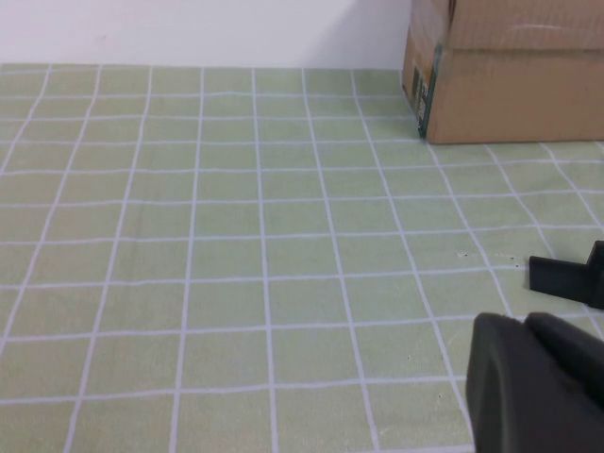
Checking: how far is the point at [181, 178] from my camera right now (centimetres)? Leave out the unit.
Answer:
44.2
What's the as-the-crow-flies distance from the point at [502, 161] to the point at [181, 178] (centimetres)? Leave out the unit.
Answer:
26.0
what depth is the point at [171, 377] at
(Unit: centimetres) Leave out the unit.
Answer:
30.7
Between the point at [571, 175] and the point at [99, 164], how far is it (centimetres)? Leave out the unit.
Answer:
37.4
Range to the point at [571, 175] (centimetres)? Leave out the unit.
Answer:
46.2
I'm wondering how far the point at [171, 377] is from the point at [227, 192]. (Unit: centimetres) Leave out the unit.
Answer:
16.6
The point at [99, 164] is less than 80 cm from camera, true? True or false?
Answer:
True.
What's the camera's distance to the point at [398, 197] (centimetres)? Leave out the unit.
Answer:
43.3
